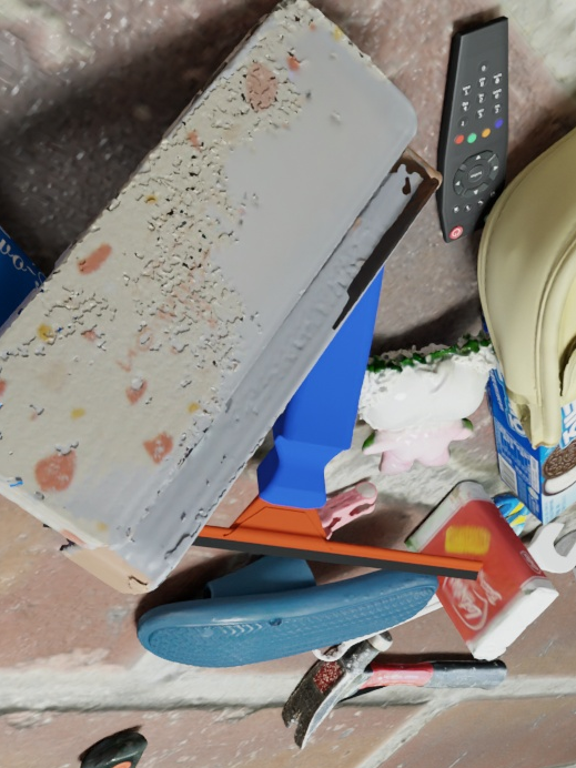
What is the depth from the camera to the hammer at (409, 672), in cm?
100.0
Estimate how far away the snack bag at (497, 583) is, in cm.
76.6
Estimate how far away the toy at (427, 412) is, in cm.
62.0
